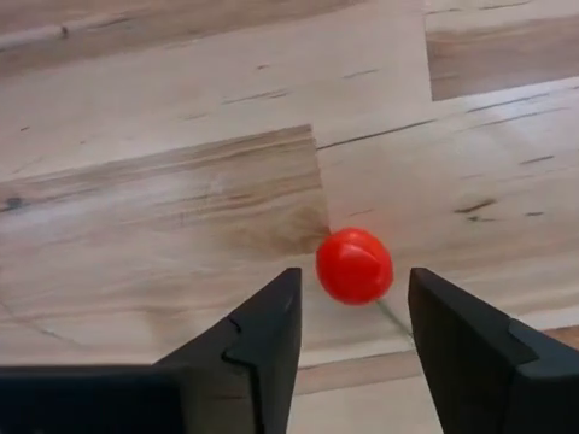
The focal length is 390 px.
### distance from camera to pixel (158, 93)? Tell me briefly.
Roughly 13.5 cm from the viewpoint.

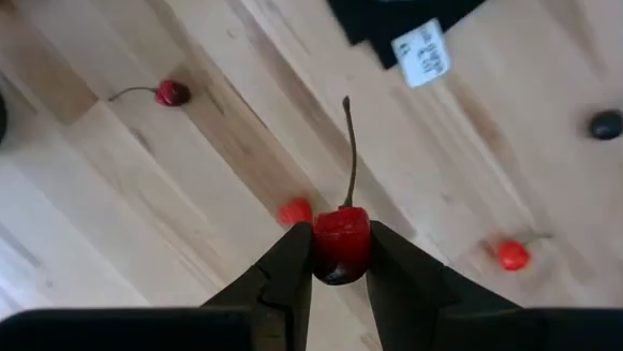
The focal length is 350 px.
### distance from camera to pixel (137, 154)? Tell me briefly.
Roughly 27.9 cm from the viewpoint.

